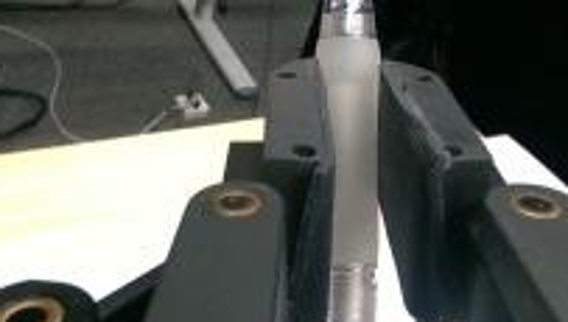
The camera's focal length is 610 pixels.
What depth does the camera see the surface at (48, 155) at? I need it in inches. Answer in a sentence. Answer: The camera is separated from the surface at (48, 155) by 18.0 inches.
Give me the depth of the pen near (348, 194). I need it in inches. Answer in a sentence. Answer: The image puts the pen near (348, 194) at a depth of 4.3 inches.
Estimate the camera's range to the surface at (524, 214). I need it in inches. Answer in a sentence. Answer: The z-distance from the camera to the surface at (524, 214) is 2.8 inches.
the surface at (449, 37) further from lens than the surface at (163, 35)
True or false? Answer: false
